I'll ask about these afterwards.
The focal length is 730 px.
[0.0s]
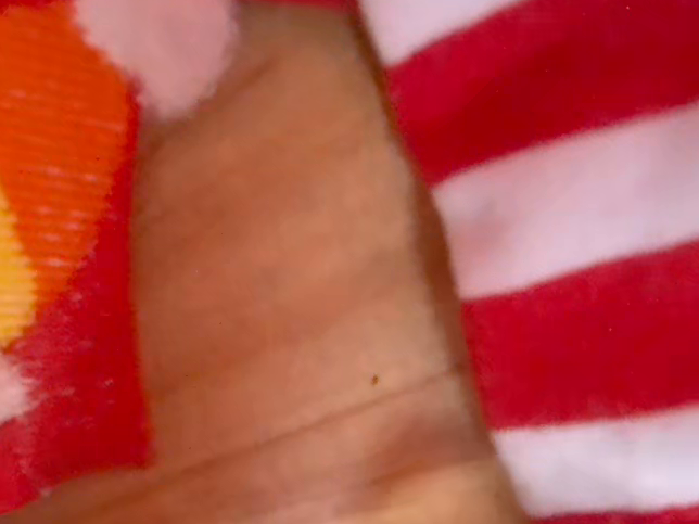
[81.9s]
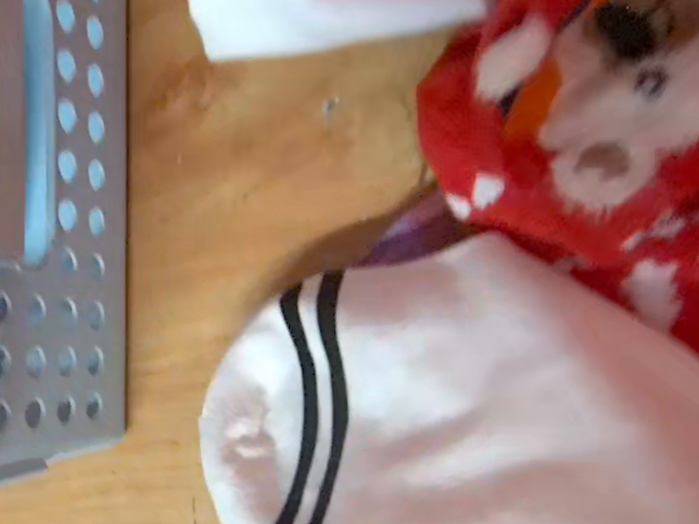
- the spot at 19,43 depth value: 19.7cm
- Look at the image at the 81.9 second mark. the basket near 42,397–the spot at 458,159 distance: 12.8cm
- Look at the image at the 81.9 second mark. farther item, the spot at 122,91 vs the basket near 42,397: the spot at 122,91
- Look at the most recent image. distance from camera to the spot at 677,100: 17.0cm
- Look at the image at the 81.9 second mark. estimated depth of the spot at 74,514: 26.1cm
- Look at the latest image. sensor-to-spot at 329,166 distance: 24.0cm
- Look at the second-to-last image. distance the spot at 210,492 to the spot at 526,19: 6.8cm
